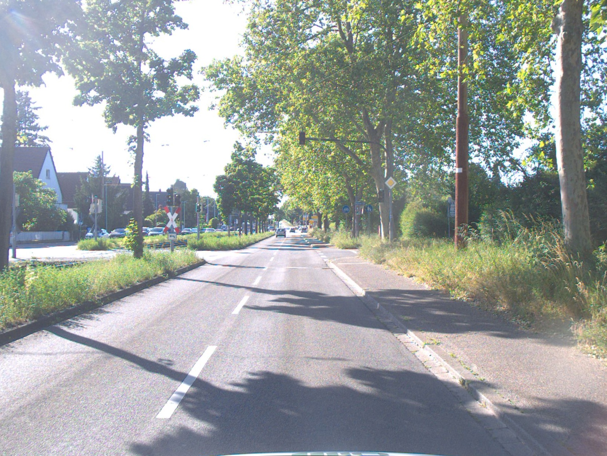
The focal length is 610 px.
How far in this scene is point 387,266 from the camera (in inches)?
845

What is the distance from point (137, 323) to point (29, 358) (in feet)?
8.21

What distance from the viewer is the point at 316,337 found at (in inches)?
335

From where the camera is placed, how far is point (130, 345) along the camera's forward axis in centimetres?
779

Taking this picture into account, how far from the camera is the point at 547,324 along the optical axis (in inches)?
329

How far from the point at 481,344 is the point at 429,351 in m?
0.66

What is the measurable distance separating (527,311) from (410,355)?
263 cm

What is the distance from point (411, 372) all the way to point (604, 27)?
3.64 meters

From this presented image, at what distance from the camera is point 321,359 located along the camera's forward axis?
7.13 metres

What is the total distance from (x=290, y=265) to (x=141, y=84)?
898cm

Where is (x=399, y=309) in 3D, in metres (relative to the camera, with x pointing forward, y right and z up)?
(10.92, 1.72, -1.38)

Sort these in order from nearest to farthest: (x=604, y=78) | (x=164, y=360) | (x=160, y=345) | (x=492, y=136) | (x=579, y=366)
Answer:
(x=579, y=366) < (x=164, y=360) < (x=160, y=345) < (x=604, y=78) < (x=492, y=136)

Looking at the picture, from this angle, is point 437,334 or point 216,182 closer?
point 437,334

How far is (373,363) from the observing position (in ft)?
23.0

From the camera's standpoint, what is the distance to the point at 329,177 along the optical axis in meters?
54.8

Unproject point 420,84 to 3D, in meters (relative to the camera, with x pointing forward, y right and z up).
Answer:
(23.59, 4.53, 5.26)

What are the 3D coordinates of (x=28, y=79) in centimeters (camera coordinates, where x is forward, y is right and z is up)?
(1194, -535, 275)

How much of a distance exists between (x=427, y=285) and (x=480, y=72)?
4.89 metres

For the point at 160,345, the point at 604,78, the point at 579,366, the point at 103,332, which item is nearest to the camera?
the point at 579,366

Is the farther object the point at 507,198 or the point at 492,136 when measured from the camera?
the point at 492,136

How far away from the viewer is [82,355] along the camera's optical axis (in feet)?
24.4

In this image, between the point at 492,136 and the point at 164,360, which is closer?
the point at 164,360

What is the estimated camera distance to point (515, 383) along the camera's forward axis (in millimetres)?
5762
